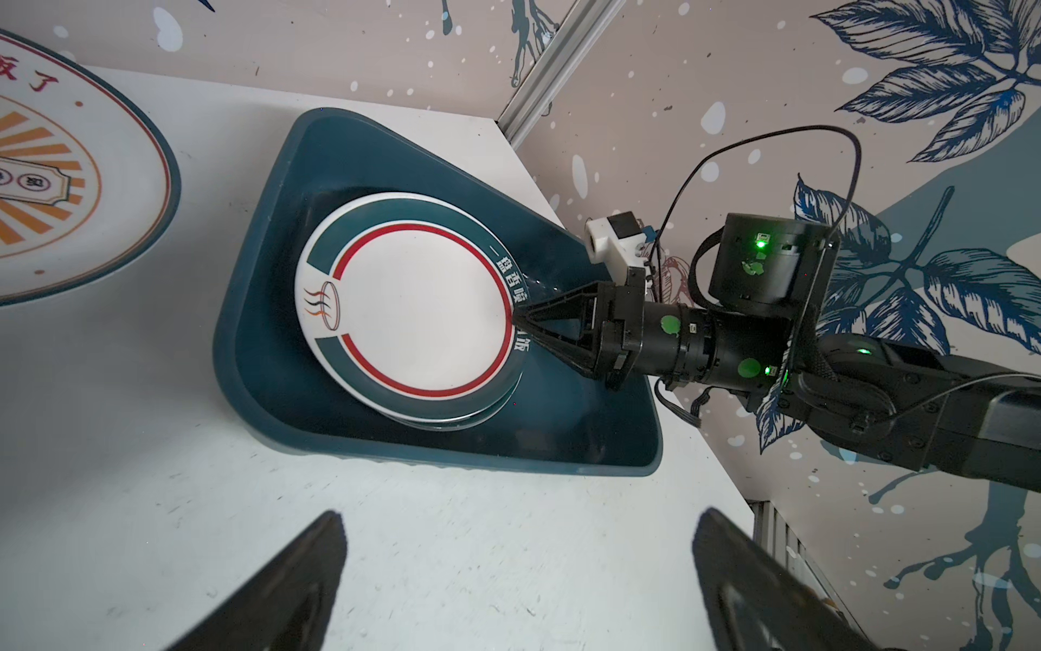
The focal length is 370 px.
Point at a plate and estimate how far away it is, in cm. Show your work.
Pixel: (410, 288)
Opposite edges: (305, 244), (521, 370)
Size in pixels = √((521 − 305)² + (370 − 244)²) = 250 px
True size ≈ 18.8 cm
Depth = focal length × true size ÷ size in pixels = 370 × 18.8 ÷ 250 = 27.8 cm
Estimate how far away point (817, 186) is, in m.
0.436
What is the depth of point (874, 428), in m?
0.227
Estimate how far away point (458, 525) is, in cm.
26.6
